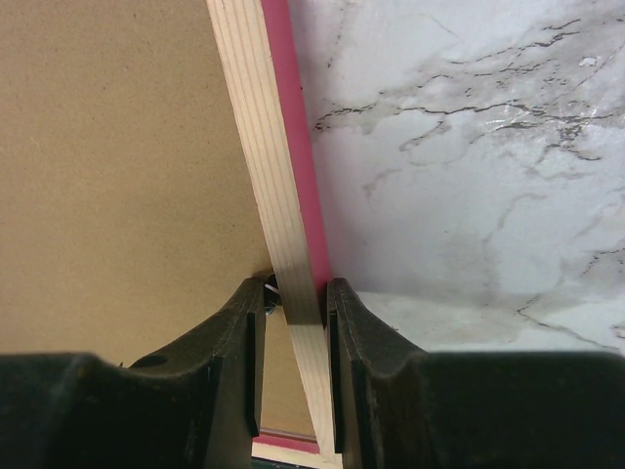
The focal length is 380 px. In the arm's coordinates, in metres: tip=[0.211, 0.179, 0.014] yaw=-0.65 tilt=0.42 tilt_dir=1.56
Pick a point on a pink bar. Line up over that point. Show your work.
Pink bar: at (319, 273)
Spot straight below the gripper: (299, 287)
Gap right in the picture ≈ 0.008 m
Gap up in the picture ≈ 0.009 m
Picture right, in the arm's axes = (cos(yaw), sin(yaw)) = (cos(-0.65), sin(-0.65)) = (0.796, -0.605)
Picture up, in the arm's axes = (-sin(yaw), cos(yaw)) = (0.605, 0.796)
Move = gap right * picture right + gap up * picture up = 0.008 * (0.796, -0.605) + 0.009 * (0.605, 0.796) = (0.012, 0.002) m
Target = tip + move = (0.211, 0.179) + (0.012, 0.002) = (0.223, 0.181) m
Distance to move = sqrt(0.012^2 + 0.002^2) = 0.012 m
Lined up already (within 0.02 m)? 0.012 < 0.02, so yes
